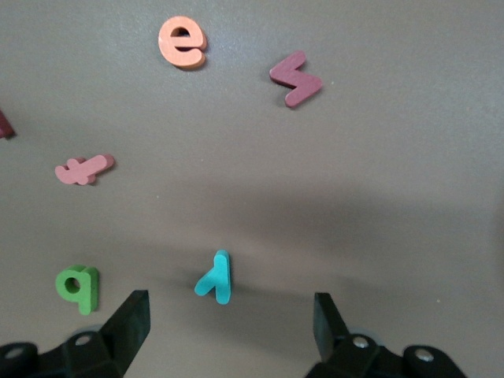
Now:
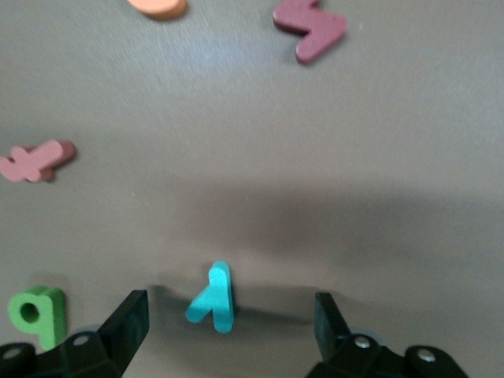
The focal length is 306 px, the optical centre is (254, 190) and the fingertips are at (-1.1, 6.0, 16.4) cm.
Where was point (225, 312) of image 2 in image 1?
[225, 288]
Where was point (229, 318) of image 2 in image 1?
[228, 293]
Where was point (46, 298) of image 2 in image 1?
[86, 274]
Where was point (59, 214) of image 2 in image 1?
[99, 210]
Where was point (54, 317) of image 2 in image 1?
[91, 290]
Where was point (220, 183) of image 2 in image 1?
[225, 191]
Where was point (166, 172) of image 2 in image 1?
[184, 181]
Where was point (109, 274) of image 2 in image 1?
[135, 257]
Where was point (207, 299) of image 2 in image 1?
[211, 278]
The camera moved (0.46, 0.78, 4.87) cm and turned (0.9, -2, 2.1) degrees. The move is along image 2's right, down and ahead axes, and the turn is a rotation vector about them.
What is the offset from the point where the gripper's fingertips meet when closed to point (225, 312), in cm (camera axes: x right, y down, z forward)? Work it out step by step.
Match in image 1: (225, 288)
Lens distortion: small
With the camera's turn undone = (225, 288) rotated by (-0.9, 2, -2.1) degrees = (239, 294)
Disparity in y = 294 − 312 = -18 px
Pixels from centre = 294 − 190 = 104 px
Depth = (focal length × move down − pixels from centre × move ahead) / disparity = (306 × 0.78 − 104 × 4.87) / (-18) = (238.68 − 506.48) / (-18) = -267.8 / (-18) = 14.9 cm
Right of the camera = (x − centre x) × depth / focal length = (225 − 254) × 14.9 / 306 = -1.4 cm
Down from the camera = (y − centre y) × depth / focal length = (312 − 190) × 14.9 / 306 = 5.9 cm
Offset = (right, down, depth) − fingertips = (-1.4, 5.9, 14.9) − (-1.1, 6.0, 16.4) = (-0.3, -0.1, -1.5) cm
Would closing now pinch that exact spot? yes
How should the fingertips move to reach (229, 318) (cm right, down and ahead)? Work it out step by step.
Match in image 1: (228, 293)
Lens distortion: small
With the camera's turn undone = (228, 293) rotated by (-0.9, 2, -2.1) degrees = (243, 299)
Disparity in y = 299 − 318 = -19 px
Pixels from centre = 299 − 190 = 109 px
Depth = (focal length × move down − pixels from centre × move ahead) / disparity = (306 × 0.78 − 109 × 4.87) / (-19) = (238.68 − 530.83) / (-19) = -292.15 / (-19) = 15.4 cm
Right of the camera = (x − centre x) × depth / focal length = (229 − 254) × 15.4 / 306 = -1.3 cm
Down from the camera = (y − centre y) × depth / focal length = (318 − 190) × 15.4 / 306 = 6.4 cm
Offset = (right, down, depth) − fingertips = (-1.3, 6.4, 15.4) − (-1.1, 6.0, 16.4) = (-0.2, 0.4, -1.0) cm
Would closing now pinch that exact spot? yes
